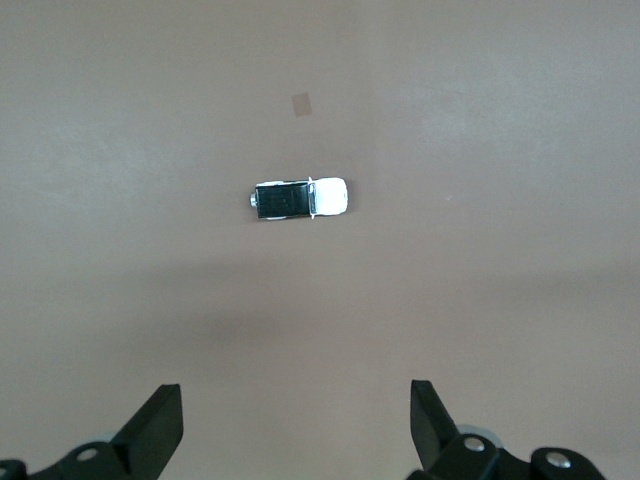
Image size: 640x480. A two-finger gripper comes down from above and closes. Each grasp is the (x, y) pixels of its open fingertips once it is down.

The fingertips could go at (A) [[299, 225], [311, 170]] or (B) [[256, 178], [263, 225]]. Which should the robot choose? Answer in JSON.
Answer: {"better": "A", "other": "off_balance"}

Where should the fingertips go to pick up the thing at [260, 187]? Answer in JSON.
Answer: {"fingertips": [[298, 174], [302, 222]]}

